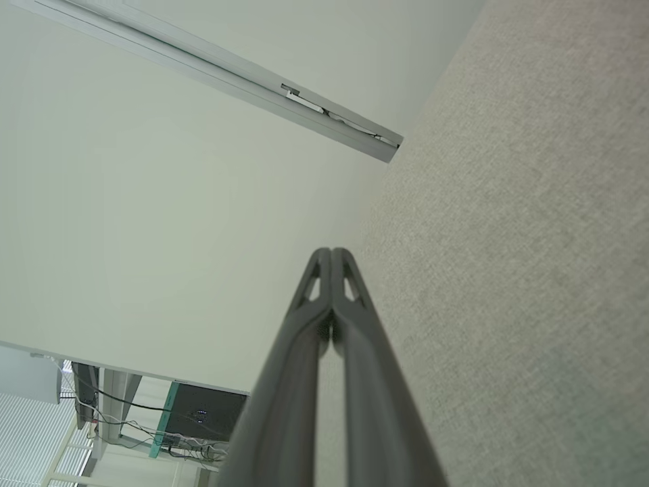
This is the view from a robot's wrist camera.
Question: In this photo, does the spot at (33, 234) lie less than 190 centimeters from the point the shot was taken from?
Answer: yes

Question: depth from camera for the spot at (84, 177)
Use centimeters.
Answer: The spot at (84, 177) has a depth from the camera of 71.3 centimeters.

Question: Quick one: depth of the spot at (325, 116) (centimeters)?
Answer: The spot at (325, 116) appears at a camera distance of 64.4 centimeters.

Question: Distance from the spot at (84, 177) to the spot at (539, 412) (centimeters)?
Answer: In the real scene, the spot at (539, 412) and the spot at (84, 177) are separated by 86.2 centimeters, point to point.

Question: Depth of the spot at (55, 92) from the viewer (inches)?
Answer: The spot at (55, 92) lies at roughly 24.1 inches from the camera.

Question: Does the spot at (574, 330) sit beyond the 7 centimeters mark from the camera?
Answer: yes

